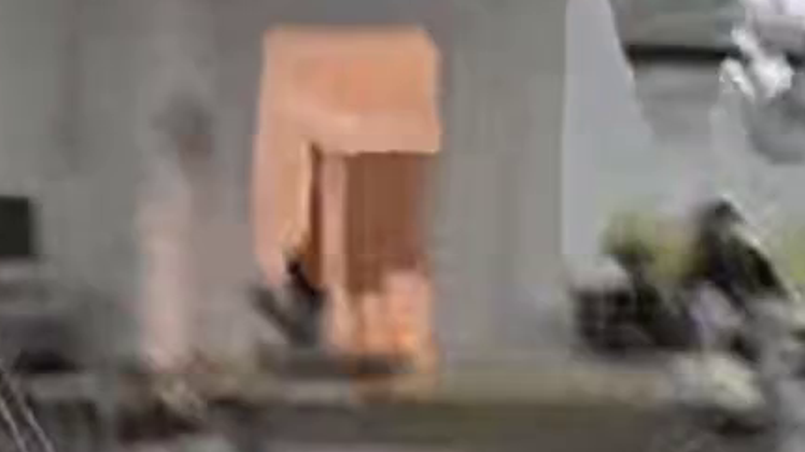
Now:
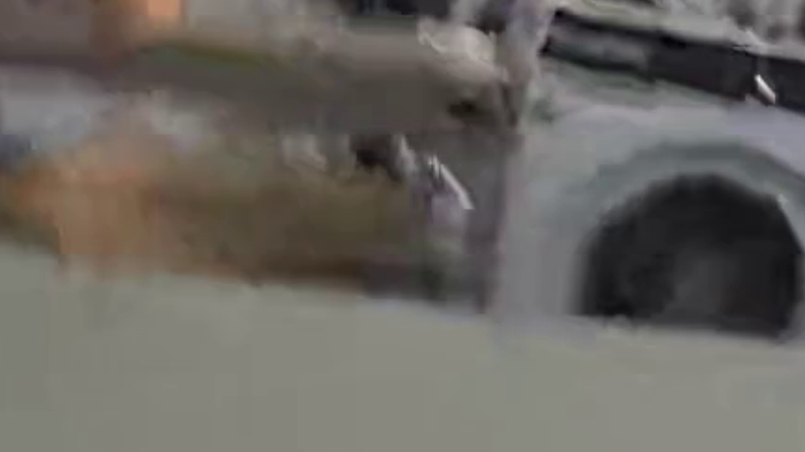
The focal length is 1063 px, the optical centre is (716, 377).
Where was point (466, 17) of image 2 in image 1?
[715, 344]
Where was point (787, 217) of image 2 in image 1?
out of view
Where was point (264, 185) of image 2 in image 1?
out of view
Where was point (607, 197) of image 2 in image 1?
out of view
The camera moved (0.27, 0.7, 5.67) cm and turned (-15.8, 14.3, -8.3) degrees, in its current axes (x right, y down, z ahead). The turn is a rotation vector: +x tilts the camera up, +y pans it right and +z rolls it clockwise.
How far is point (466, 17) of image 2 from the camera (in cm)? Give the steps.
Match in image 1: (715, 344)
Lens distortion: too large to triangulate
Estimated depth ≈ 263.8 cm
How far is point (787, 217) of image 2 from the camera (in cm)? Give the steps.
Match in image 1: out of view, so can't triangulate
Estimated depth ≈ 153.1 cm
